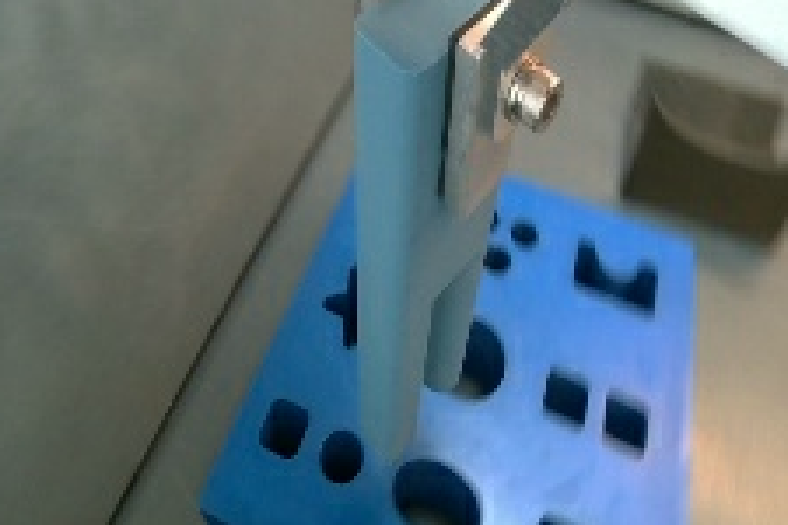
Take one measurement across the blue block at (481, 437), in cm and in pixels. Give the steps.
Actual size ≈ 24.2 cm
Endpoints: (234, 432), (689, 442)
Size in pixels = sqrt((689 - 234)^2 + (442 - 432)^2) = 455 px
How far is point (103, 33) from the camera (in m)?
0.34
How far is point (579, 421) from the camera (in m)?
0.32
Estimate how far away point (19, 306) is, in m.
0.29
